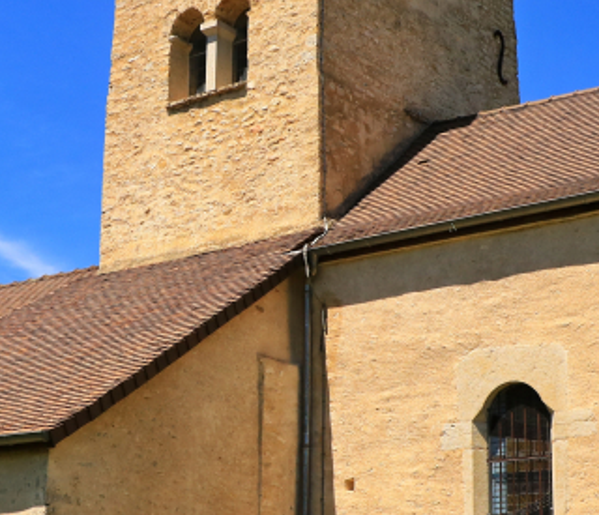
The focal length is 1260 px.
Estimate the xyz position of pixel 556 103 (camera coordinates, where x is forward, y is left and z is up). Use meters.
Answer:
(15.61, -3.09, 1.86)

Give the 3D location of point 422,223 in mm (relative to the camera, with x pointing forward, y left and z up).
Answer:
(13343, -1267, 355)

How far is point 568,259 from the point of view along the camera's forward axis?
1241 cm

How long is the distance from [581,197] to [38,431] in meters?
5.52

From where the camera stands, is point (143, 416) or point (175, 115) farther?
point (175, 115)

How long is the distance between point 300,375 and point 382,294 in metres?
1.29

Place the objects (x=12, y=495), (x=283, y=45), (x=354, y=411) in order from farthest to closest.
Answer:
(x=283, y=45) → (x=354, y=411) → (x=12, y=495)

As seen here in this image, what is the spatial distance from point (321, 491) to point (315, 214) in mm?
3416

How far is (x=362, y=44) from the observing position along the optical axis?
651 inches

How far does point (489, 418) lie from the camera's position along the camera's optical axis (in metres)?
12.7

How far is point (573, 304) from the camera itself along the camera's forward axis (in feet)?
40.3

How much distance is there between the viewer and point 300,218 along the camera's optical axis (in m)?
15.4

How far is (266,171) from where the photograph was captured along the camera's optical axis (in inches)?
623

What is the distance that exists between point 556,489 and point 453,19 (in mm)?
8440

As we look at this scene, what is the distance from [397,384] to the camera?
13249 millimetres

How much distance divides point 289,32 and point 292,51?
0.29 meters

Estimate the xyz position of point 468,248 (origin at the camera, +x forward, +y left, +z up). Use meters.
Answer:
(13.09, -1.71, 0.10)

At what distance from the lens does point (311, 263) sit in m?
14.3

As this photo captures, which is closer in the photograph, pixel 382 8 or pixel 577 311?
pixel 577 311

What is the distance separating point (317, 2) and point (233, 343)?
16.4 ft

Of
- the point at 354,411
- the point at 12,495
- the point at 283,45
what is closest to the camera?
the point at 12,495

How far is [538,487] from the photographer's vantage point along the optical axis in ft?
40.2
